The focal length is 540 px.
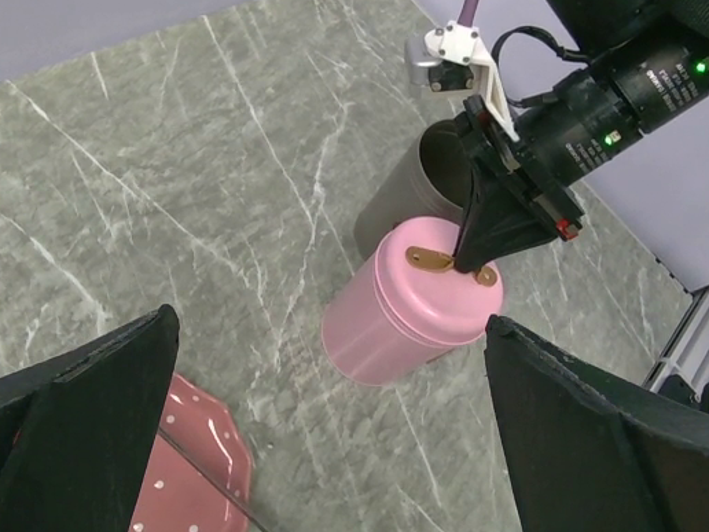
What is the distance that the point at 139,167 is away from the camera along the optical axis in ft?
1.793

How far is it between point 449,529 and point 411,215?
299 mm

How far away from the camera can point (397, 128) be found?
70.0cm

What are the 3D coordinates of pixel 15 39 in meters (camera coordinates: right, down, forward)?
(-0.328, -0.219, 0.510)

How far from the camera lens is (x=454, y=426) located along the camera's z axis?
553mm

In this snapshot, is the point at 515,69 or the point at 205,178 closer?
the point at 205,178

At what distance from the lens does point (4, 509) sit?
0.254 ft

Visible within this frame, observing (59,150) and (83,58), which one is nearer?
(59,150)

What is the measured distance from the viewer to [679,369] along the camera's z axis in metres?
0.702

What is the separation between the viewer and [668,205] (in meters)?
0.779

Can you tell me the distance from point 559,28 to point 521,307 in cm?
40.9

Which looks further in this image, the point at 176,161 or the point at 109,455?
the point at 176,161

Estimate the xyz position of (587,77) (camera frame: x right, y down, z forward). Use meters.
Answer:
(0.138, -0.112, 0.317)

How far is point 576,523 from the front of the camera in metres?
0.089

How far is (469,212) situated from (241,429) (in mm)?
275

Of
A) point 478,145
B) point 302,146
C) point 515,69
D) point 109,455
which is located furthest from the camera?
point 515,69

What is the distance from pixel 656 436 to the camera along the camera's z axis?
0.221 feet

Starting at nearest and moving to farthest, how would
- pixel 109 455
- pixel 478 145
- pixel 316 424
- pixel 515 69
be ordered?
pixel 109 455
pixel 478 145
pixel 316 424
pixel 515 69

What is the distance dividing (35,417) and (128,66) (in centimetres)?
60.0

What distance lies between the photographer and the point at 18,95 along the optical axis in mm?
531

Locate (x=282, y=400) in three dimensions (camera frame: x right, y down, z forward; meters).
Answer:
(-0.067, 0.125, 0.502)

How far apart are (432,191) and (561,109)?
0.162m

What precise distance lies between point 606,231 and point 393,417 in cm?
44.2
